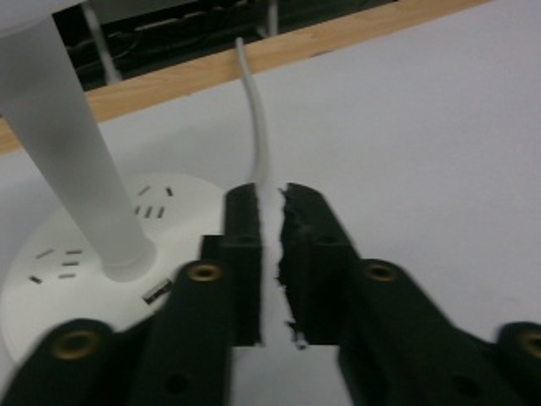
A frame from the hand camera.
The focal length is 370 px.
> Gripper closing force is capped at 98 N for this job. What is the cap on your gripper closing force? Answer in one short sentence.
My gripper closing force is capped at 98 N.
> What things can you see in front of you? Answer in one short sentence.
I can see a white round base with a pale post, a white cord, a white surface with a wooden edge, and my black gripper fingers.
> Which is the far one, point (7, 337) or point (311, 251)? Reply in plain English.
Of point (7, 337) and point (311, 251), the camera is farther from point (7, 337).
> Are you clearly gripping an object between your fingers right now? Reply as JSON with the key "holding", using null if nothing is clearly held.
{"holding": null}
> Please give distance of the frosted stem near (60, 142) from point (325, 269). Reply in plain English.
The frosted stem near (60, 142) and point (325, 269) are 8.3 cm apart.
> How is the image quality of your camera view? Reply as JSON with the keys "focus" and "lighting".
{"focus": "slightly soft", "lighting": "dim"}
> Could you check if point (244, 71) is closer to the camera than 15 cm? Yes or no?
no
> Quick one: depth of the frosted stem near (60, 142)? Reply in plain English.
The photo places the frosted stem near (60, 142) at a depth of 10.2 cm.
